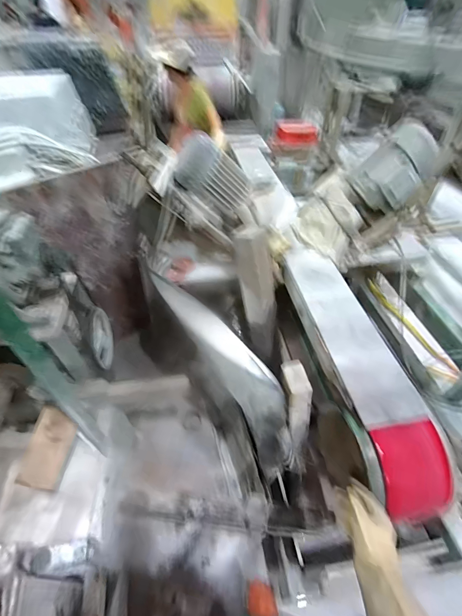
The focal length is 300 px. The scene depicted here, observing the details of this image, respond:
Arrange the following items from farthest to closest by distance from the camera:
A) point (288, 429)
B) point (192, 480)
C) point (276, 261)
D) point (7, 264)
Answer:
1. point (192, 480)
2. point (276, 261)
3. point (288, 429)
4. point (7, 264)

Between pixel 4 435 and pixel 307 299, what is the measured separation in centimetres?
101.0

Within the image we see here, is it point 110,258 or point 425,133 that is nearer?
point 425,133

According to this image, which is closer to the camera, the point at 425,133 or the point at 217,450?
the point at 425,133

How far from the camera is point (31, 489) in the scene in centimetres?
84.8

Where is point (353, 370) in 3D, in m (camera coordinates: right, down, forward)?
(0.303, 0.153, 0.747)

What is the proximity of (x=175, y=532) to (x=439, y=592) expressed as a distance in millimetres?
965

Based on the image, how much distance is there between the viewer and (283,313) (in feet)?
4.112

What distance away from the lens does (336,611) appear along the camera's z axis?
736 mm

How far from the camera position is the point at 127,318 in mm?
1625

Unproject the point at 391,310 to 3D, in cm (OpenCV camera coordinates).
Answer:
(91.5, 1.5, 172.9)

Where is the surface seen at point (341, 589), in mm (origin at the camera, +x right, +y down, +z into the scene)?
(271, 694, 746)

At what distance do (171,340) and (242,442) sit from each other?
651mm

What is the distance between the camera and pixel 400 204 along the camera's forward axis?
3.143 ft

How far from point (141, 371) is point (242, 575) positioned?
0.971 metres

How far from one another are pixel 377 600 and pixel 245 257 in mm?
790

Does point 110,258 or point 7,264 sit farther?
point 110,258

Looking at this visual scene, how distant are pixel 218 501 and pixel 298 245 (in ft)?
3.523

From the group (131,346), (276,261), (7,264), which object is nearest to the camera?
(7,264)

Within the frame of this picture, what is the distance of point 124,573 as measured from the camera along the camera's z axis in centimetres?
90.8

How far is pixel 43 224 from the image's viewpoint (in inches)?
39.72

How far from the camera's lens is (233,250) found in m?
0.972

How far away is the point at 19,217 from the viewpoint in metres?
0.744
